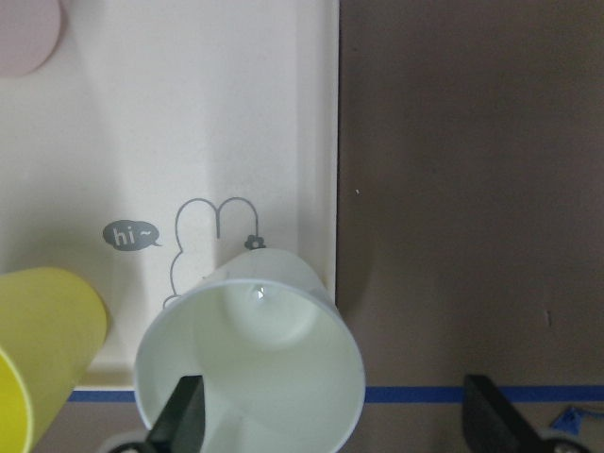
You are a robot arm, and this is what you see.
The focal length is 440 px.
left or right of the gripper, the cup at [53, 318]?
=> left
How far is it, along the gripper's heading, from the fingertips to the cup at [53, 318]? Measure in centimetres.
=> 2.2 centimetres
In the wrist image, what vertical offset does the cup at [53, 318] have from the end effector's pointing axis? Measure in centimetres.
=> up: 1.8 centimetres
